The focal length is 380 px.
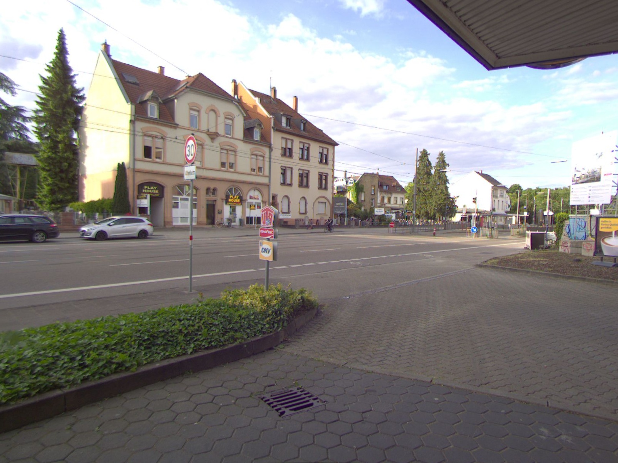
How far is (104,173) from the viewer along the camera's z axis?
118 ft

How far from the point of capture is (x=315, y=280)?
10.2m

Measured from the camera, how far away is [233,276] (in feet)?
35.5

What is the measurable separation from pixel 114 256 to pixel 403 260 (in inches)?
432

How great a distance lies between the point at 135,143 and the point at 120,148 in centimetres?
148

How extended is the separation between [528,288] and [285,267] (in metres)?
7.15

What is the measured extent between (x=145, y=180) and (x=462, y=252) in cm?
2777

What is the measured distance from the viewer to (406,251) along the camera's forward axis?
19261mm

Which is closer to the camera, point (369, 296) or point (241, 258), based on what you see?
point (369, 296)

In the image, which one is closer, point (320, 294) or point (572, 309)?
point (572, 309)

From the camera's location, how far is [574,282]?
9.47 m

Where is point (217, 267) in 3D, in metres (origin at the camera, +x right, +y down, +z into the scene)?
(-2.99, 1.12, 12.52)

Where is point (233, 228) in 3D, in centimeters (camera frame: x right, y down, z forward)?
(-698, -24, 3524)

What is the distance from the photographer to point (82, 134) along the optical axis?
39.6 m

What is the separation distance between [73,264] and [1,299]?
4.43 meters

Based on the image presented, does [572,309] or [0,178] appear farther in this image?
[0,178]

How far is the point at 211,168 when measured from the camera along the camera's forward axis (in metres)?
39.1

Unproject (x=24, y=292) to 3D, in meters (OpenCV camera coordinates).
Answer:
(-6.03, 1.25, 8.19)

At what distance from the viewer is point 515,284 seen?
9428 millimetres

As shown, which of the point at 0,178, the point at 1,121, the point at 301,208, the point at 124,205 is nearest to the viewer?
the point at 124,205

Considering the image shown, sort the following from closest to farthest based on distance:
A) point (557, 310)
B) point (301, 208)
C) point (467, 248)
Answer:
point (557, 310)
point (467, 248)
point (301, 208)

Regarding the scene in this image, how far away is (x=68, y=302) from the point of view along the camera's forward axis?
701 cm

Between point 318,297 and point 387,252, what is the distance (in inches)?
420
